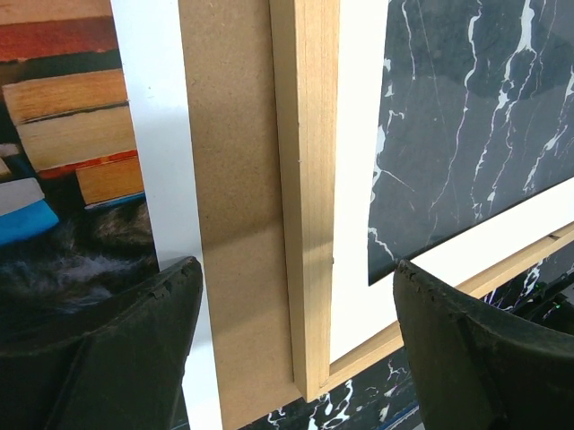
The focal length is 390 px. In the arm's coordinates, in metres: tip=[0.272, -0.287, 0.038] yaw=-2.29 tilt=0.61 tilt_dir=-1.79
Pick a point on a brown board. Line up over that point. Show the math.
Brown board: at (234, 179)
Going straight down, the gripper lands at: (272, 238)
Offset right in the image ≈ -0.014 m
Offset up in the image ≈ 0.031 m
Image right, in the arm's axes = (cos(yaw), sin(yaw)) = (cos(-2.29), sin(-2.29)) = (-0.659, -0.752)
Image up, in the arm's axes = (-sin(yaw), cos(yaw)) = (0.752, -0.659)
Move = offset right × image right + offset up × image up = -0.014 × (-0.659, -0.752) + 0.031 × (0.752, -0.659) = (0.033, -0.010) m
Goal = tip + move = (0.272, -0.287) + (0.033, -0.010) = (0.305, -0.297) m
Distance to move = √(0.033² + (-0.010)²) = 0.034 m
Lined up before the move (within 0.02 m)? 0.034 ≥ 0.02, so no
